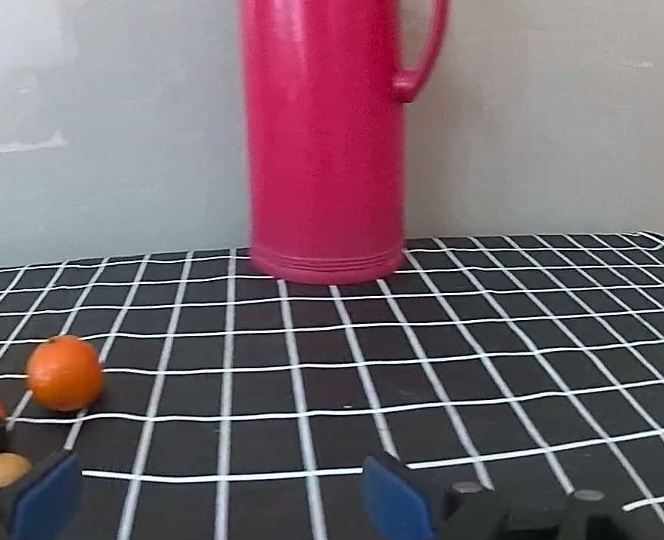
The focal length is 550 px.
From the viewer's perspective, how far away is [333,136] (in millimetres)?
406

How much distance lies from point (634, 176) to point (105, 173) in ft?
1.884

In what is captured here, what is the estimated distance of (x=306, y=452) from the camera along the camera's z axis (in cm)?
24.9

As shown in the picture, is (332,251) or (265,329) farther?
(332,251)

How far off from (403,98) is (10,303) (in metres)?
0.346

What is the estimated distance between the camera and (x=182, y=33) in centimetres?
46.6

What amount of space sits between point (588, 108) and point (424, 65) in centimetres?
26.0

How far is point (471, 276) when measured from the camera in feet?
1.493

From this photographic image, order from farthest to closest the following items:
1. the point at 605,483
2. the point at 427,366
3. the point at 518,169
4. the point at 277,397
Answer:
the point at 518,169, the point at 427,366, the point at 277,397, the point at 605,483

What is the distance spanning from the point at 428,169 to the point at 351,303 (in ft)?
0.678

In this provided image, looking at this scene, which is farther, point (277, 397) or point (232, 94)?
point (232, 94)

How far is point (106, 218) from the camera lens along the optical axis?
50.8 centimetres

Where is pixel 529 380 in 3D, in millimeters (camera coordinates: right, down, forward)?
(117, 61, 309)

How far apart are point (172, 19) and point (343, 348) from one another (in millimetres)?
335

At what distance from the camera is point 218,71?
482 mm

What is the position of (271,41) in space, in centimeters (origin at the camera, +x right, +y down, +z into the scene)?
(-3.9, -17.0, 39.1)

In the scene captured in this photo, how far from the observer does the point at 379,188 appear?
0.428 metres

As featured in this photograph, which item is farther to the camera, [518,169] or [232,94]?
[518,169]

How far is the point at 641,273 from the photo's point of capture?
1.566 feet

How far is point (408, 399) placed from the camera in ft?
0.956

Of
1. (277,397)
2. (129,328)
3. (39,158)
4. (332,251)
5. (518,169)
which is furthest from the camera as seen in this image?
(518,169)

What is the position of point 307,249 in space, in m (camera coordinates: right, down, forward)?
(-0.019, -0.016, 0.430)

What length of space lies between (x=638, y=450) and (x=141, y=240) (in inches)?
17.90
